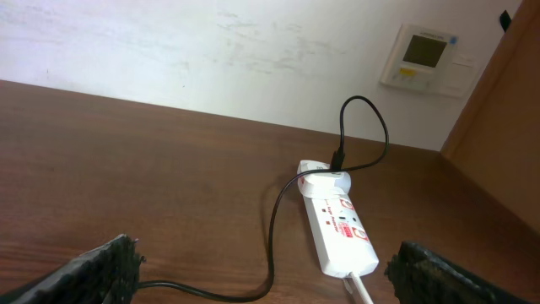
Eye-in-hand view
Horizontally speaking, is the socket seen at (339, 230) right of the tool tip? Yes
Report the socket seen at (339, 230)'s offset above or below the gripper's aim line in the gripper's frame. Down by 152 mm
